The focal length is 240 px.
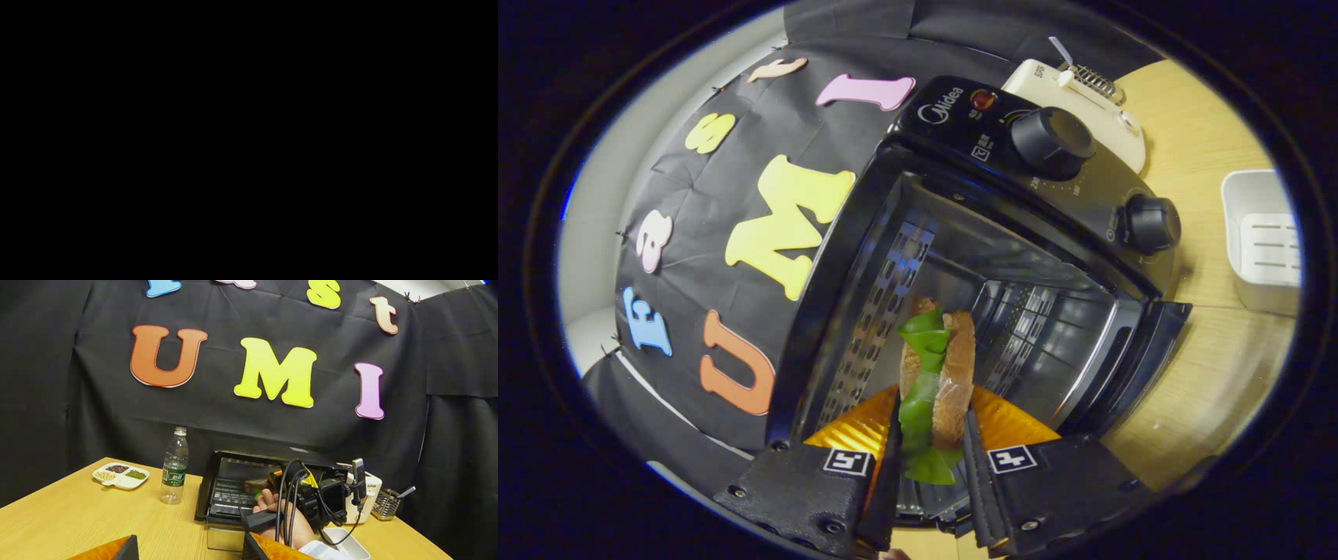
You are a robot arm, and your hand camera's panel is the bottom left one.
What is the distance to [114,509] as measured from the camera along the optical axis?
0.408 m

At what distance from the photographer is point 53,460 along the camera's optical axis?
0.654m

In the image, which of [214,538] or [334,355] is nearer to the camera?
[214,538]

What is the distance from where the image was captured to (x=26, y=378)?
49.5 cm

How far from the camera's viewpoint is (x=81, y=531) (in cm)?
29.0

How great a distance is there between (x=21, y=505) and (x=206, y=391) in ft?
2.465

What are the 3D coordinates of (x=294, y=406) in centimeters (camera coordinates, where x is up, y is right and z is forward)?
(6.2, 18.8, 95.0)

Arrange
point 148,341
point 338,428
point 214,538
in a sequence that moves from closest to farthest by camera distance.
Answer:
point 214,538 < point 148,341 < point 338,428

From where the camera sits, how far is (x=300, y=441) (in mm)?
934

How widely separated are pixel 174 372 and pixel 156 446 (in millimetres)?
335

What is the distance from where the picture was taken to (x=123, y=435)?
0.803m

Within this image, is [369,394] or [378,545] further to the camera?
[369,394]

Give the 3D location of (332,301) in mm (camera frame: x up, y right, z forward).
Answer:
(677, 462, 1003)

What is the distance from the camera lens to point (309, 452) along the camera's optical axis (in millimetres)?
645

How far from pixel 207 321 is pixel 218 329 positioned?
0.059m

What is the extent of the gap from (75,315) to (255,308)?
2.479 feet

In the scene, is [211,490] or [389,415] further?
[389,415]

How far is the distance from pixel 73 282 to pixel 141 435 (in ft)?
2.622

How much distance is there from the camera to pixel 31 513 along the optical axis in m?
0.264

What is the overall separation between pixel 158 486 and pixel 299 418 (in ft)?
2.016

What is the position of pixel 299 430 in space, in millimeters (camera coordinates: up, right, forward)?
(-44, 204, 938)

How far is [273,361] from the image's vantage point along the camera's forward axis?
95.1cm

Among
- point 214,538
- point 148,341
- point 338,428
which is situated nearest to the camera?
point 214,538
